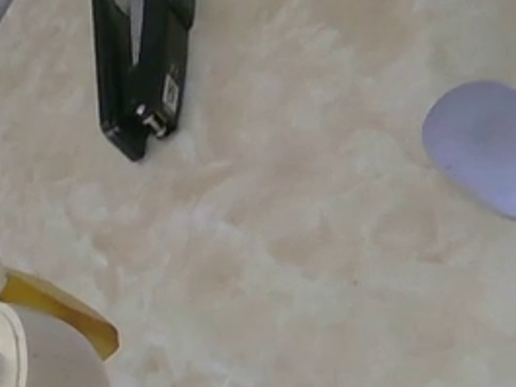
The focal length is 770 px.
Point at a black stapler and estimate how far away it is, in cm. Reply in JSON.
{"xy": [143, 24], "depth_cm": 47.2}
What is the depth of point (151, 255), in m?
0.407
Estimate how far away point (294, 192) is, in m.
0.366
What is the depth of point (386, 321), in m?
0.302
